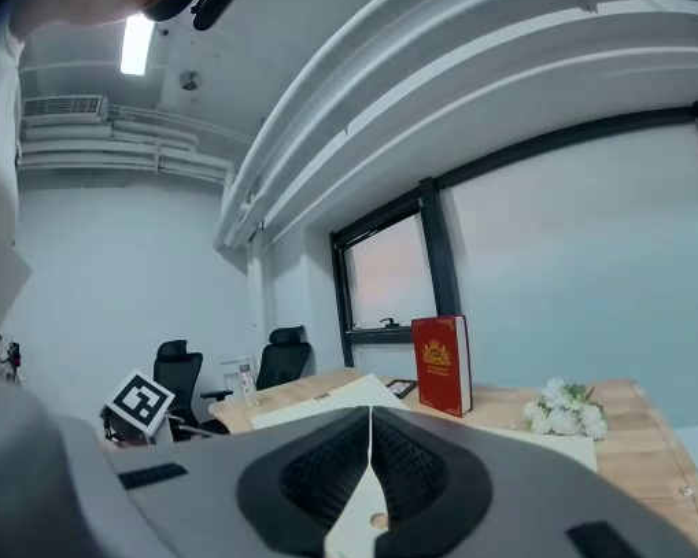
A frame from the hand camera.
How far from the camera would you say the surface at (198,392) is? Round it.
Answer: approximately 67 in
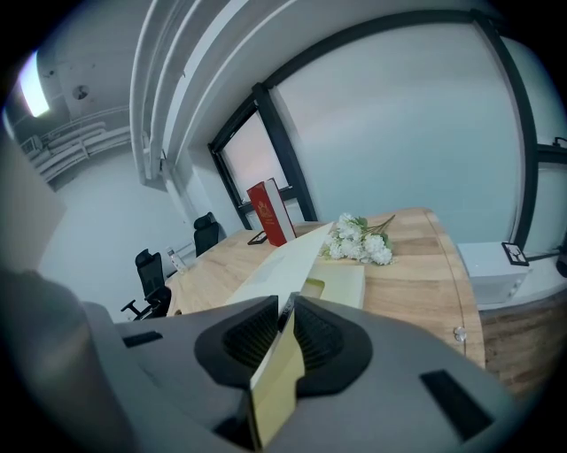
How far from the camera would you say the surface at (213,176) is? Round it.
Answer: approximately 55 in
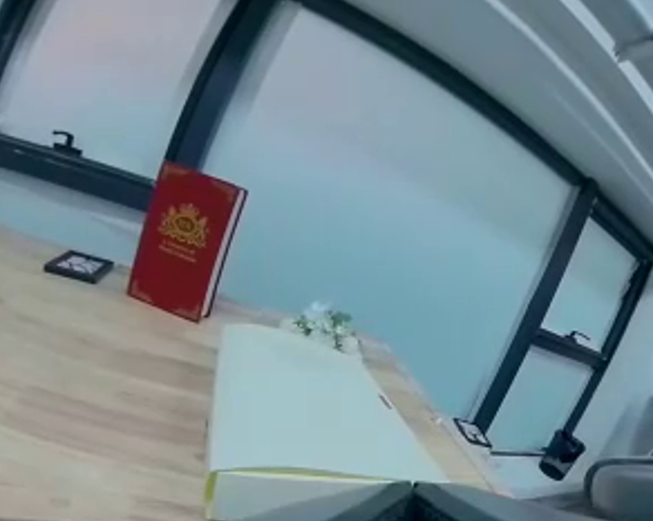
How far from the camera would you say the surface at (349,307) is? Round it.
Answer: approximately 55 in
